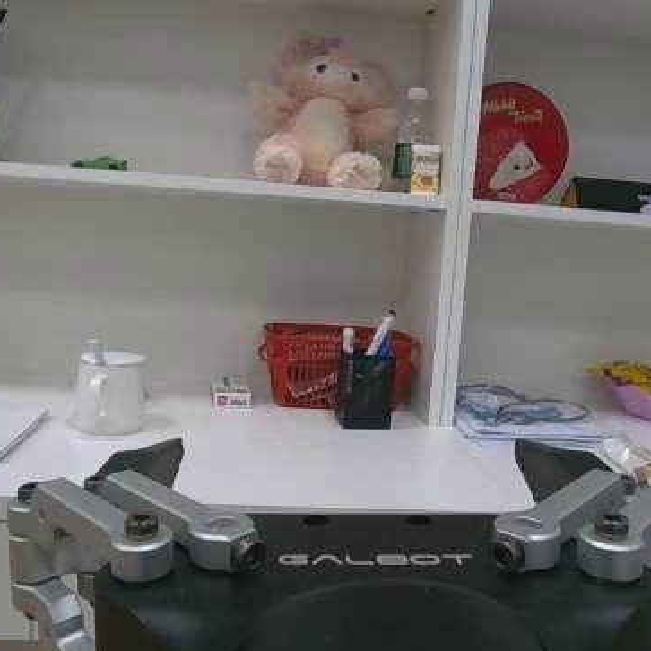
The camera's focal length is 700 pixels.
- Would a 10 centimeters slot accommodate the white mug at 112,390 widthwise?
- yes
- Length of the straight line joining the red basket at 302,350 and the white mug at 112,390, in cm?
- The distance is about 31.5 centimeters.
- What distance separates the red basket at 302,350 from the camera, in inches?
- 43.2 inches or so.
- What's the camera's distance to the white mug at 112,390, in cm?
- 89.5 centimeters, roughly.
